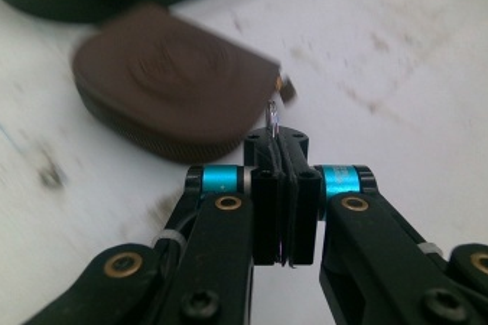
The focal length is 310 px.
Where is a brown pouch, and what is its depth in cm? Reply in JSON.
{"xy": [173, 85], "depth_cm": 16.4}
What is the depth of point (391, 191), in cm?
18.0
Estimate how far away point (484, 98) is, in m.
0.24
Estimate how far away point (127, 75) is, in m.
0.16
